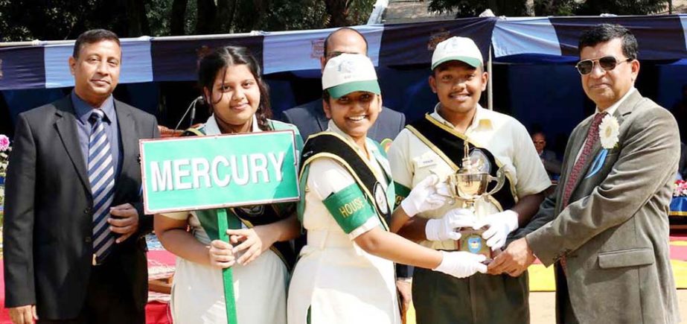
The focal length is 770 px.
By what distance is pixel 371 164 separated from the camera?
2773mm

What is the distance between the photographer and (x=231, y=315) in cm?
263

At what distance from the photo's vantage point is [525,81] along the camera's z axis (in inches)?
410

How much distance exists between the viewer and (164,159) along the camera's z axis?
8.77 ft

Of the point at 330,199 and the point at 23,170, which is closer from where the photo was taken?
the point at 330,199

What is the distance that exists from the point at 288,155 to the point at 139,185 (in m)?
0.87

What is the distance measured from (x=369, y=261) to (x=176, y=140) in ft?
2.62

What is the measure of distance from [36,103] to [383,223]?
887 centimetres

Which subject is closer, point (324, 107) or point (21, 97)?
point (324, 107)

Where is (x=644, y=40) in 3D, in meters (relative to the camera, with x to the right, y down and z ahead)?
(2.81, -1.13, 7.17)

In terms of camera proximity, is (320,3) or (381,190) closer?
(381,190)

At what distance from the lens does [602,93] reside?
3.04 m

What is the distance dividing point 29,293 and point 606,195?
90.8 inches

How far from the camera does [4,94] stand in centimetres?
1014

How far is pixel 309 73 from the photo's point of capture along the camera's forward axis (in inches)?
384

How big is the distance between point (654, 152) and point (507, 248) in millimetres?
647

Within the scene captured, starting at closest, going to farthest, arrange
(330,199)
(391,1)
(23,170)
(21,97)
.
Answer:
(330,199), (23,170), (21,97), (391,1)

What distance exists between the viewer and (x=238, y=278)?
2756 mm

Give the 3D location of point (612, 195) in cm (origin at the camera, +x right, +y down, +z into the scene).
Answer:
(97, 12, 279)

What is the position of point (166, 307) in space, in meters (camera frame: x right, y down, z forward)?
(-1.09, 0.89, 4.74)

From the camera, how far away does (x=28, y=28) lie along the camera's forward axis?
62.8 feet

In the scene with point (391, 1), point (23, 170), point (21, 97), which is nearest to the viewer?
point (23, 170)

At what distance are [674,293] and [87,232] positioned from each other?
7.80 feet
